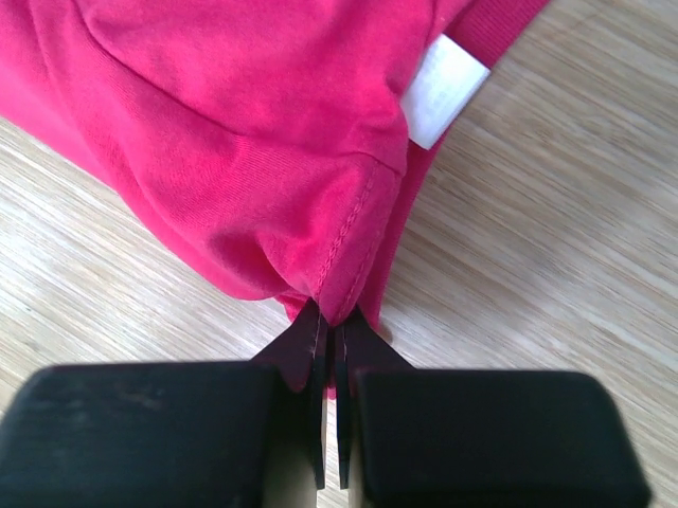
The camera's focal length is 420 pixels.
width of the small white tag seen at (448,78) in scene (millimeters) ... 16
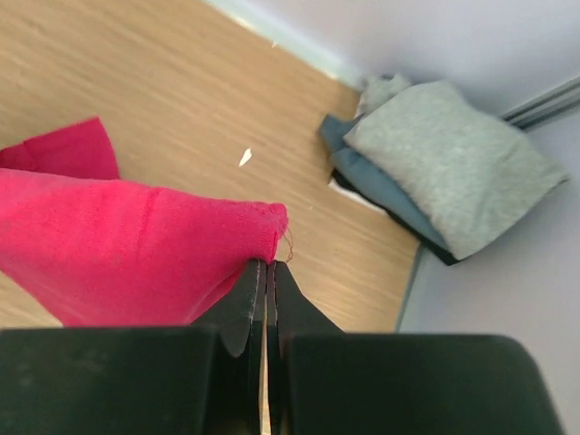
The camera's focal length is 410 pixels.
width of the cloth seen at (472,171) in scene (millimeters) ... 142
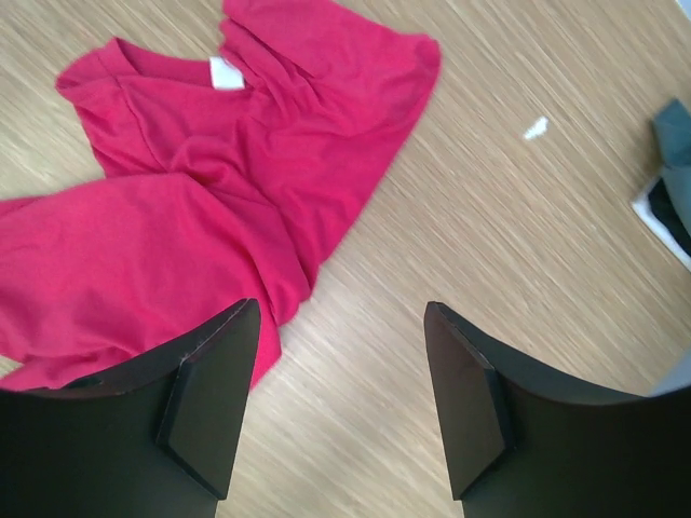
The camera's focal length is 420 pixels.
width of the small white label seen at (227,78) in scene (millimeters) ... 25
